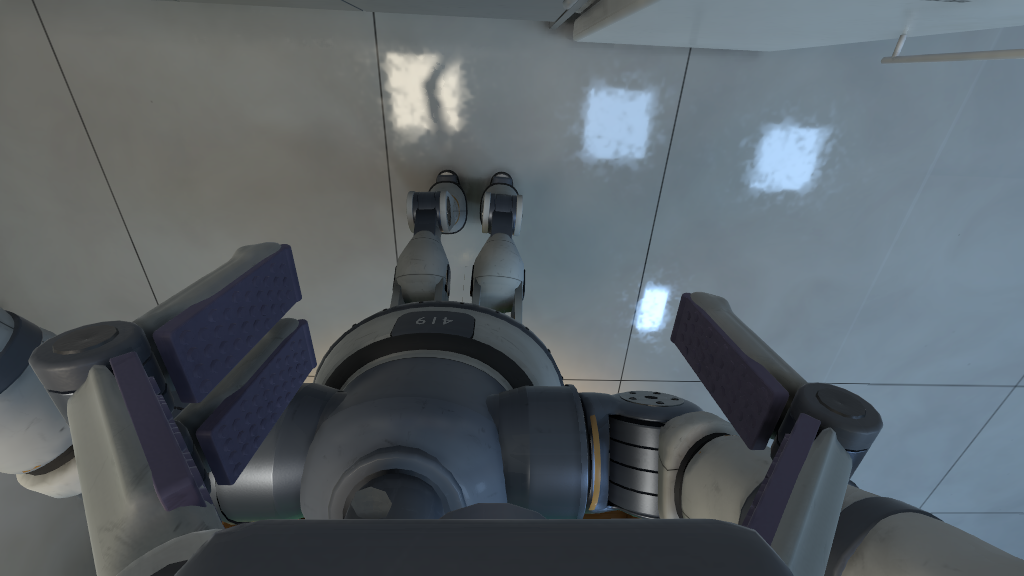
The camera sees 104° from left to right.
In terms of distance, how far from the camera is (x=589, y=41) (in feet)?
3.460

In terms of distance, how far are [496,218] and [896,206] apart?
1.419 meters

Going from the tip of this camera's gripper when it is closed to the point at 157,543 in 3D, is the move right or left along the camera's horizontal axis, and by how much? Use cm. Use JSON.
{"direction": "left", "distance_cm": 3.6}

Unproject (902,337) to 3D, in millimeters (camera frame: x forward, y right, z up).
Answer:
(1613, 1558, -197)

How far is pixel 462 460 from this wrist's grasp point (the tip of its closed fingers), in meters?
0.218

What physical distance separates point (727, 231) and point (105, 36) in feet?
6.264

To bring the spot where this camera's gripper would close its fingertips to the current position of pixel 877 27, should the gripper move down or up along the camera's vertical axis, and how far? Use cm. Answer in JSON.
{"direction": "up", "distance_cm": 41.9}

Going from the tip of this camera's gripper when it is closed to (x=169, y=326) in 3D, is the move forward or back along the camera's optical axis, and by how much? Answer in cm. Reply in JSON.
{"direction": "back", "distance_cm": 5.3}

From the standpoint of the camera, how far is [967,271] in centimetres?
148.4

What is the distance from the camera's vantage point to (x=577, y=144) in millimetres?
1240

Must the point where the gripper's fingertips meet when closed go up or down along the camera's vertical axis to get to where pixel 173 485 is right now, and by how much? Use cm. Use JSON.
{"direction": "down", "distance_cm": 1.6}

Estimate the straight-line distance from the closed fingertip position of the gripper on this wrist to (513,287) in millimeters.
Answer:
645

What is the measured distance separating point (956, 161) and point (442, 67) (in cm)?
164.3

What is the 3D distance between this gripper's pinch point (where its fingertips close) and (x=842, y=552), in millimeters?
201

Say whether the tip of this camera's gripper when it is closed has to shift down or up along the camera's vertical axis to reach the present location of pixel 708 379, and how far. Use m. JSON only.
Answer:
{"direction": "down", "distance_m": 0.018}

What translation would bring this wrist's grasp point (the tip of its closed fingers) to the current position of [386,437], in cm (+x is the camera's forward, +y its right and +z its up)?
(17.3, -8.9, -10.5)

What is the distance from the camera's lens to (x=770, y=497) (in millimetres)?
66

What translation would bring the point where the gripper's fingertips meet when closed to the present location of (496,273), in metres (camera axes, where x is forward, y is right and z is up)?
(0.636, -0.024, 0.035)

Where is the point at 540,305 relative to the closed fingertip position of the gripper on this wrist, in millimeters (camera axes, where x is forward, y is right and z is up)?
(1365, 111, -57)

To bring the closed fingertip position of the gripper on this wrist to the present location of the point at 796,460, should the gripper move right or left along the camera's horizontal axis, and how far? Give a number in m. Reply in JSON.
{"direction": "right", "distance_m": 0.057}
